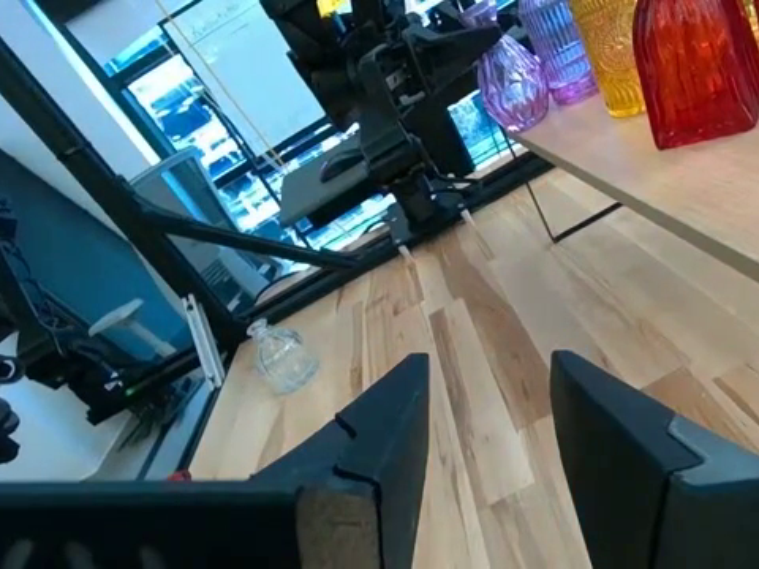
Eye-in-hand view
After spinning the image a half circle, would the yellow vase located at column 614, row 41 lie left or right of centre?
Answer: Left
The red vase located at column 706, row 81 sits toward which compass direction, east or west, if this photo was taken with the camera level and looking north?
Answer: East
